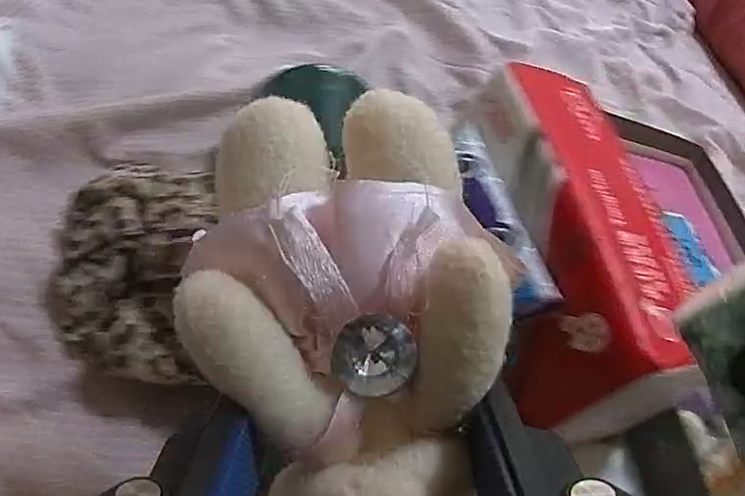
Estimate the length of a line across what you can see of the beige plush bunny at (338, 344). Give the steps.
Real size: about 5.7 cm
Endpoints: (179, 335), (503, 354)
Size in the image = sqrt((503 - 179)^2 + (354 - 335)^2) = 325 px
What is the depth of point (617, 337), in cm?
21.9
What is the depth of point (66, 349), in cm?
19.8
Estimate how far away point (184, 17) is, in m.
0.353
